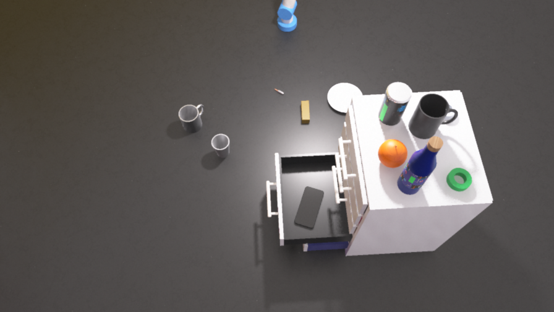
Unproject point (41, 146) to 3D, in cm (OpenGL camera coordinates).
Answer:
(-95.1, 3.9, -176.4)

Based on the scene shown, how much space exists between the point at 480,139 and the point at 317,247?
31.94 inches

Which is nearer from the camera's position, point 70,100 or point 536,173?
point 536,173

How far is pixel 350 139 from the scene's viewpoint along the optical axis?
1278mm

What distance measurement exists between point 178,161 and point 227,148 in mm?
213

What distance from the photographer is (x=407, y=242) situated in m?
1.439

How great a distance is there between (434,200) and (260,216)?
2.254ft

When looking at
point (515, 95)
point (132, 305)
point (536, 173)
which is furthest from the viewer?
point (515, 95)

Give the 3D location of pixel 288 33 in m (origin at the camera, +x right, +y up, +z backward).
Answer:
(0.053, 0.562, -2.013)

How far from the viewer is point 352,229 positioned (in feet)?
4.407

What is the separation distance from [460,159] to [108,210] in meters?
1.231

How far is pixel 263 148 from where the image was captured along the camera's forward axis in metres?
1.747

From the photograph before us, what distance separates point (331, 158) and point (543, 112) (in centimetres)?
95.7

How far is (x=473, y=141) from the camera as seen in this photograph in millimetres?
1204

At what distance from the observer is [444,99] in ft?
3.743

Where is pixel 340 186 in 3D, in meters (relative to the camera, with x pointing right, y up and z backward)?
(0.189, -0.091, -1.303)

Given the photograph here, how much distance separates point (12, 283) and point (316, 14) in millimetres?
1657

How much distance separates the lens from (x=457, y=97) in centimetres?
126.9

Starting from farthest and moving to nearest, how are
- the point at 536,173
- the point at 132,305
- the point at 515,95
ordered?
the point at 515,95
the point at 536,173
the point at 132,305

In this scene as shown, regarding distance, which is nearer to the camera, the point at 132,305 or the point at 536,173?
the point at 132,305

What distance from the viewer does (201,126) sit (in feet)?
5.894

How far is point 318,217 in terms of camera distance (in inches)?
59.10

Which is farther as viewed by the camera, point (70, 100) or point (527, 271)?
point (70, 100)
